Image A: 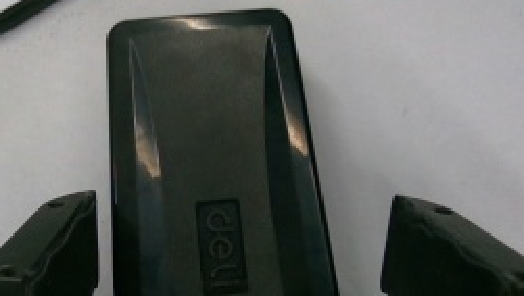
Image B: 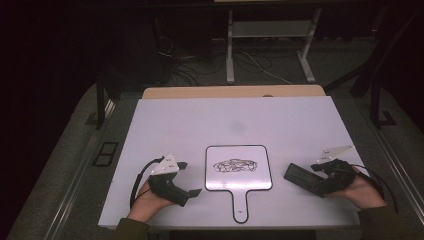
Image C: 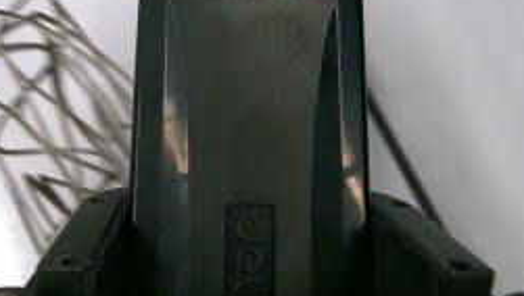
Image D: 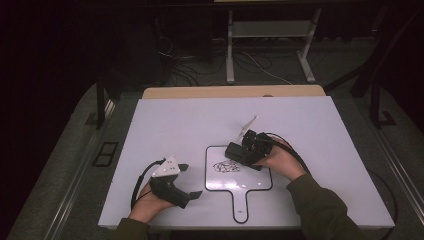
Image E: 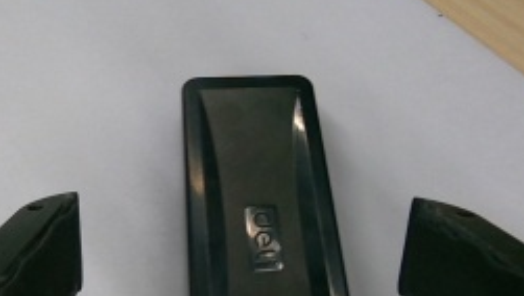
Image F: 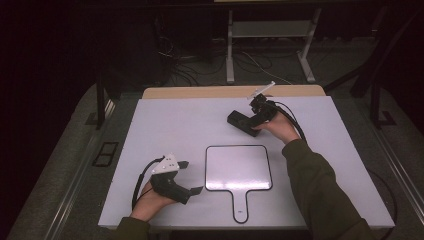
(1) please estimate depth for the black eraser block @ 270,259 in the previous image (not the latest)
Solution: approximately 139 millimetres
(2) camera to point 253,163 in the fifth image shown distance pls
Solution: approximately 154 millimetres
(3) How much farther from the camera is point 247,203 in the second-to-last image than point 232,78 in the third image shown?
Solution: 63 millimetres
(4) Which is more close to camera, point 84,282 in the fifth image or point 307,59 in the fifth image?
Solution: point 84,282 in the fifth image
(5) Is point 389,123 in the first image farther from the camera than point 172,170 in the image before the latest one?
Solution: no
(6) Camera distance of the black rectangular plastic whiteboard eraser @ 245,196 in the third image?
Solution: approximately 80 millimetres
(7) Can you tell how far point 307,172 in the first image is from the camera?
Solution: approximately 94 millimetres
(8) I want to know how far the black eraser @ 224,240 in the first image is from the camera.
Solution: approximately 85 millimetres
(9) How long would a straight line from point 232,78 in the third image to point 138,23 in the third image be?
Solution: approximately 21 millimetres
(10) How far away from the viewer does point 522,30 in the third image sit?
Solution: approximately 151 millimetres
